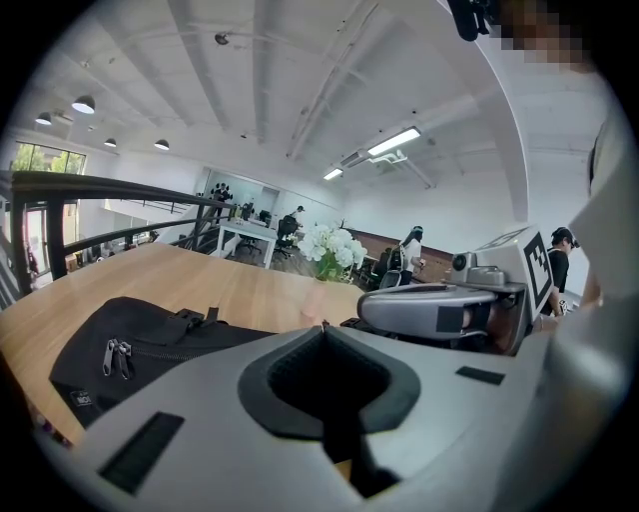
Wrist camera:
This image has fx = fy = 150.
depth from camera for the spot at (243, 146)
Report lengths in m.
4.24
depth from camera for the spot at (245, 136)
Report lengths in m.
3.87
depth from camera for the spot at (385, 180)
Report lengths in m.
3.98
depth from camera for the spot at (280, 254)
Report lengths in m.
4.15
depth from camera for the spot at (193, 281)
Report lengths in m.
0.40
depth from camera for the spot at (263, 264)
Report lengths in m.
2.93
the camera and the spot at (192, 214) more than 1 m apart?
Yes
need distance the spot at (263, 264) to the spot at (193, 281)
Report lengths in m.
2.63
